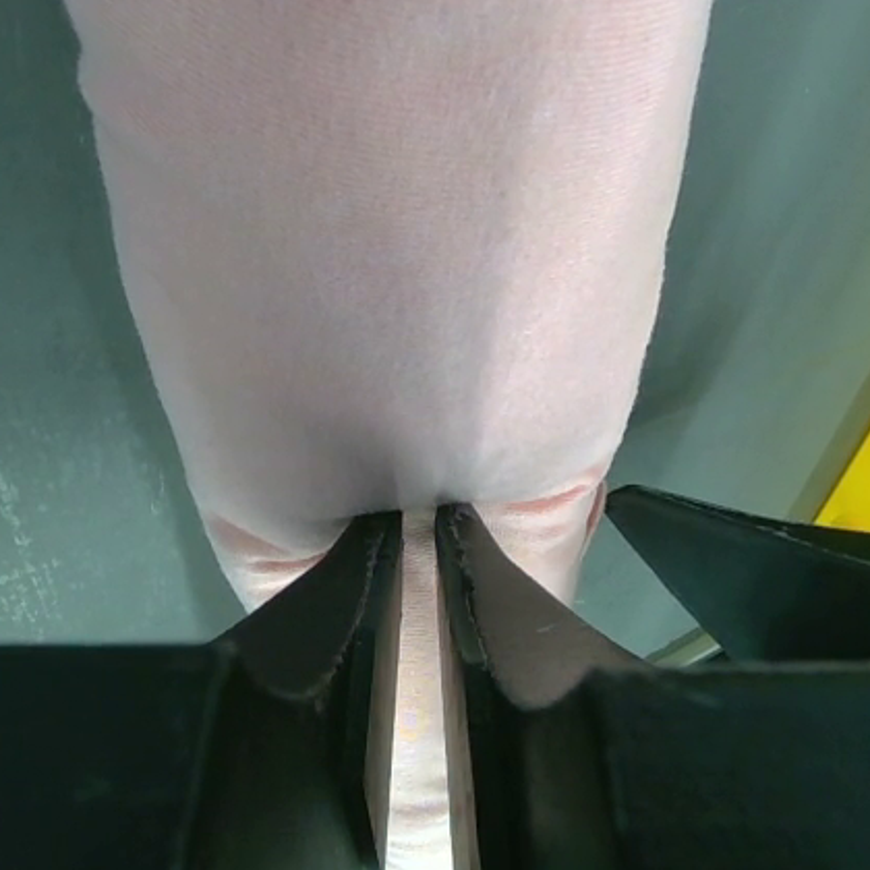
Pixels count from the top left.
Measured from the camera, the cloth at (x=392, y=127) is nine centimetres away.
